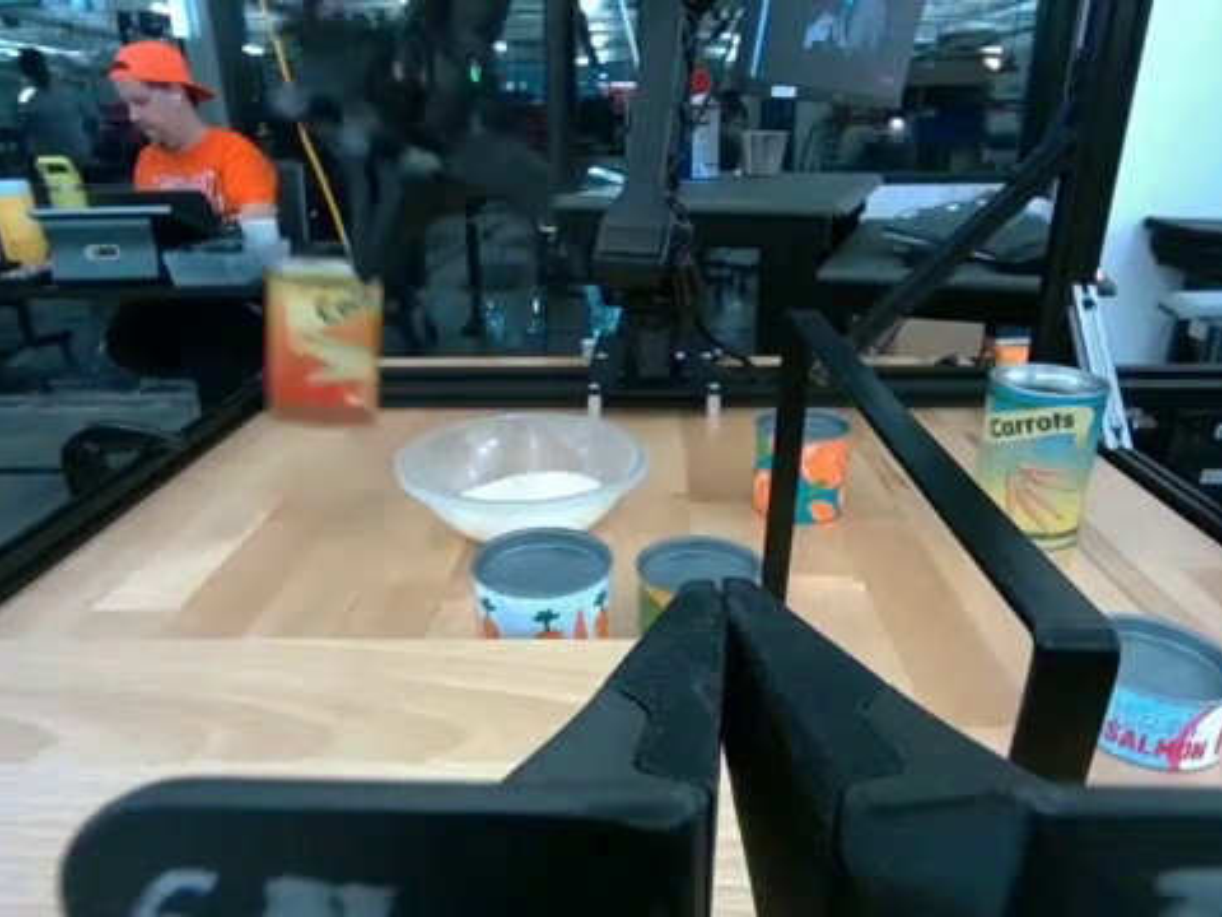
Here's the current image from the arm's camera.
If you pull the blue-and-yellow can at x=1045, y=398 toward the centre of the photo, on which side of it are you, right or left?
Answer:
left
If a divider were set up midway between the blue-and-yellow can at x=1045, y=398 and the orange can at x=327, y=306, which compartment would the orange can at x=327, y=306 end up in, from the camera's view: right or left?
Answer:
left
